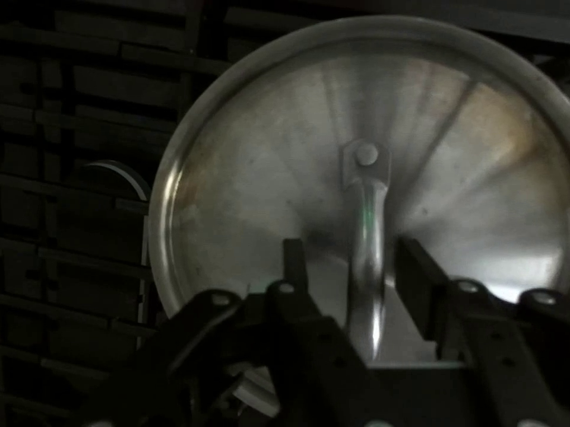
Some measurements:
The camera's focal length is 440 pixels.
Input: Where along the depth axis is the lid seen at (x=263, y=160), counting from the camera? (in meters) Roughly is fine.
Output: 0.20 meters
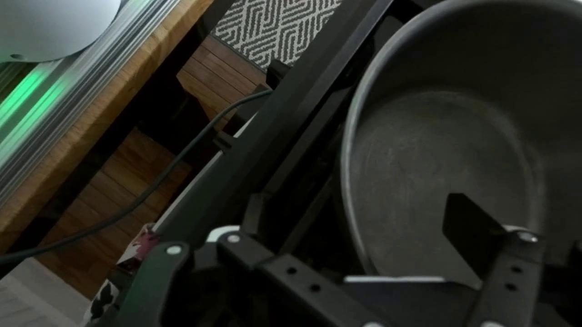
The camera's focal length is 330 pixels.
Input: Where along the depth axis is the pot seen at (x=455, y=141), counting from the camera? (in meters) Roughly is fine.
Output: 0.26 meters
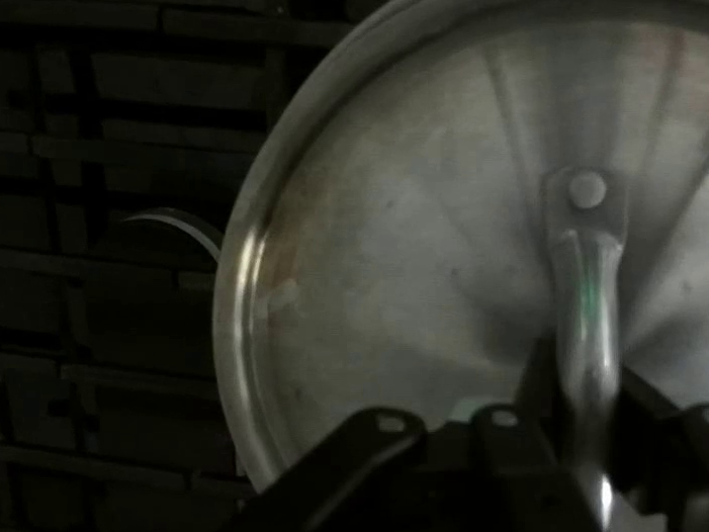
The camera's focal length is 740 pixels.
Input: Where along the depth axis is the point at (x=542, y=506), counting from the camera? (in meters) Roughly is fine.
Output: 0.09 meters
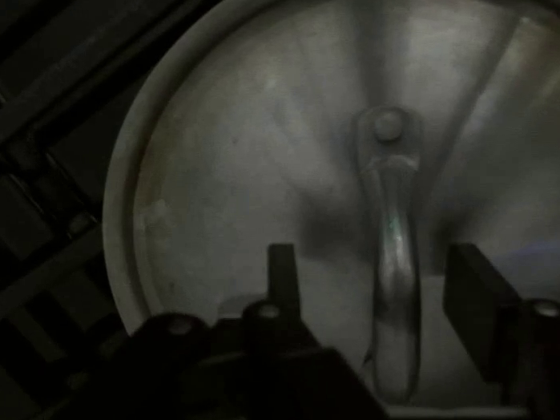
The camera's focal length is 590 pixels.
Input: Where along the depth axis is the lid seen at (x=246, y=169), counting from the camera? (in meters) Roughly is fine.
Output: 0.18 meters
